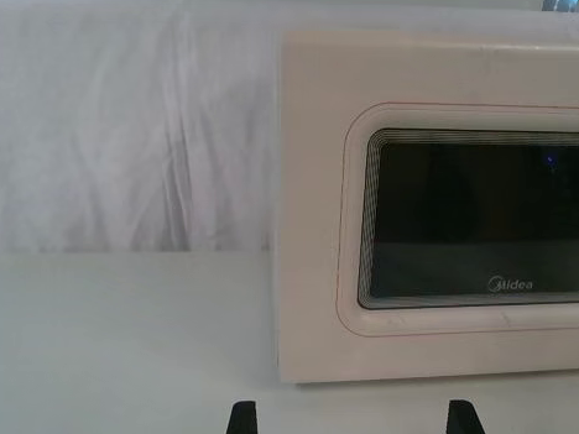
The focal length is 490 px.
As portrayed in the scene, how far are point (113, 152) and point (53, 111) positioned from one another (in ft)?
0.275

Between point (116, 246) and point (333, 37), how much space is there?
519 millimetres

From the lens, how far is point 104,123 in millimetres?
652

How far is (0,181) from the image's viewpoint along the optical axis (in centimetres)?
66.6

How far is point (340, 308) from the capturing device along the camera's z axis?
0.333 meters

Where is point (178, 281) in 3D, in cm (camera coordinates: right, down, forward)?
(-12.4, 7.3, 56.0)

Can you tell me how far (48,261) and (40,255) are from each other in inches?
1.05

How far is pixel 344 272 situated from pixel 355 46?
0.461ft

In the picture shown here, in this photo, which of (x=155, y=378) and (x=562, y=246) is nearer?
(x=562, y=246)

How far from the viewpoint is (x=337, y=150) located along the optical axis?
0.969ft

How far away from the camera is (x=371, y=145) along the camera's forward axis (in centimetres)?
29.8

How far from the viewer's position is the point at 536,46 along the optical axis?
285 mm

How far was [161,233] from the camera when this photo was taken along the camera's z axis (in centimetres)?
70.0

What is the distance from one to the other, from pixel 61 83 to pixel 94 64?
0.048 m

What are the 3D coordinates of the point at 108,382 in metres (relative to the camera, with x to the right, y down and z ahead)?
(-0.143, 0.132, 0.390)

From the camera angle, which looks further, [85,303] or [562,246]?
[85,303]

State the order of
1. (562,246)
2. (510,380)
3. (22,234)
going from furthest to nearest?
(22,234) > (510,380) > (562,246)

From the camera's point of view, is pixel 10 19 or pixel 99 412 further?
pixel 10 19

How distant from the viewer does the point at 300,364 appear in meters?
0.347

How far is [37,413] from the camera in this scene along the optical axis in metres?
0.358

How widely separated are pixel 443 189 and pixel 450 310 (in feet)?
0.304

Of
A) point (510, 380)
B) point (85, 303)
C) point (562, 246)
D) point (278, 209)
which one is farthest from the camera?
point (85, 303)

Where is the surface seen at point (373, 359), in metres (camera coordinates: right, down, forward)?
(0.061, 0.104, 0.350)
